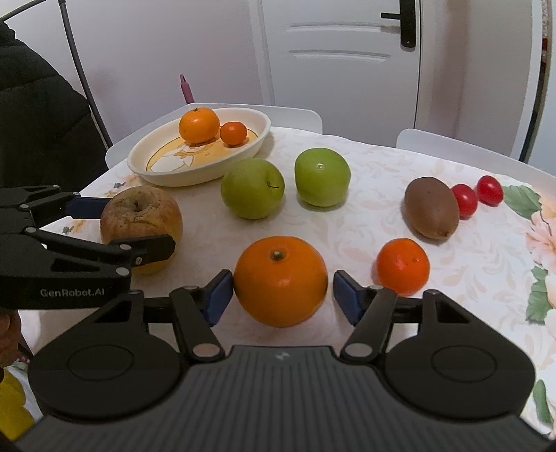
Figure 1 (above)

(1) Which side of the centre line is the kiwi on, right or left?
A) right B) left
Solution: A)
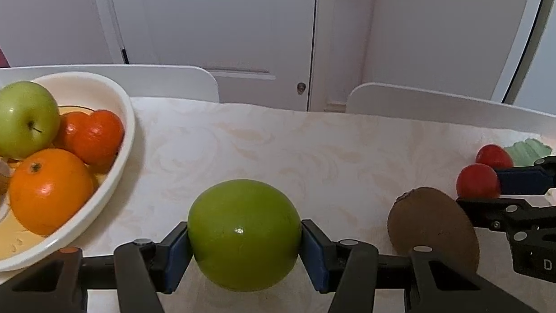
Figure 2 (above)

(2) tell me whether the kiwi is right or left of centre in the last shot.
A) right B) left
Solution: A)
